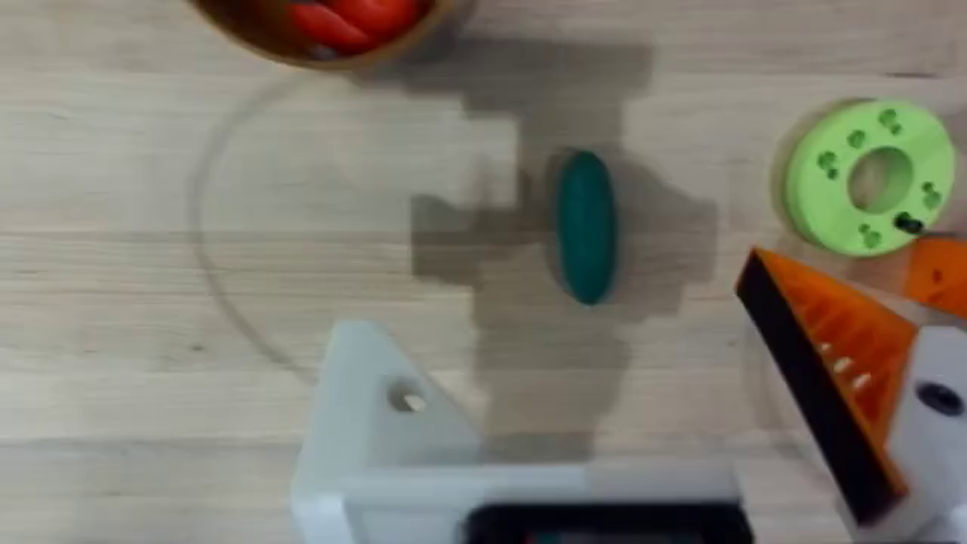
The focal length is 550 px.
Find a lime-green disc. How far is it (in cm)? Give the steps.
Position in the image: (892, 129)
Edges: (869, 102), (869, 256)
Apparent span = 256 - 102 = 154 px
Actual span ~ 8.9 cm
Depth = focal length * actual span / apparent span = 550 * 8.9 / 154 = 31.8 cm
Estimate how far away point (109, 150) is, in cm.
33.6
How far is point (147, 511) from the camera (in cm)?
35.2
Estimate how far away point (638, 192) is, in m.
0.341
